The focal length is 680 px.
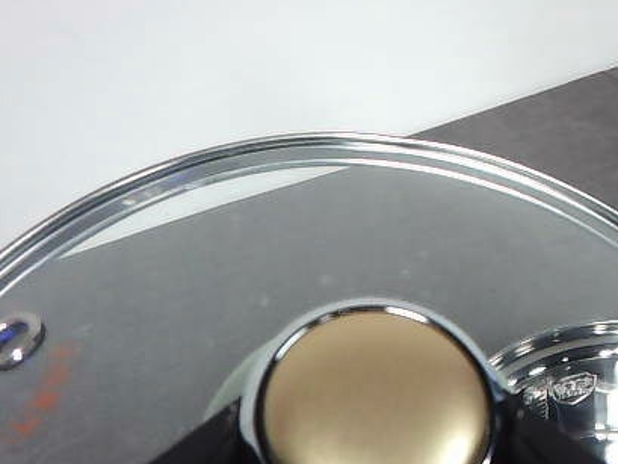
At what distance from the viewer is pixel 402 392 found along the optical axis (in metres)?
0.104

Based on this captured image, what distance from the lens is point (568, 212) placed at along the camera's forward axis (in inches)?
7.34

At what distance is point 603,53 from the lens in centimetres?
83.4

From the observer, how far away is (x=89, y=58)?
711 mm

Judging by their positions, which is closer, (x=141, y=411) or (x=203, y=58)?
(x=141, y=411)

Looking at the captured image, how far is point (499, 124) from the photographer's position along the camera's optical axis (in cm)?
83.7

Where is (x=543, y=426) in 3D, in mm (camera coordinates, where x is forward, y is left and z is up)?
(108, -38, -32)

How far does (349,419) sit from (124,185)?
0.390 feet

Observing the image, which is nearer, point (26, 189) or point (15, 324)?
point (15, 324)

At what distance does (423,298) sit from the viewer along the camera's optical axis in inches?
7.21

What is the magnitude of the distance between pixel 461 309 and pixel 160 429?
3.25 inches

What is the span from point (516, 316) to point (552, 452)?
79 millimetres

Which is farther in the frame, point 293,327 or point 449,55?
point 449,55

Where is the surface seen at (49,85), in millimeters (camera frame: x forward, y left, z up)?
(719, 254, 143)

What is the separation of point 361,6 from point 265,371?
0.679m

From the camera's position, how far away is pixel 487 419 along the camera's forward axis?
0.104m

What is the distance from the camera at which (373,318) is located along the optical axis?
4.47 inches
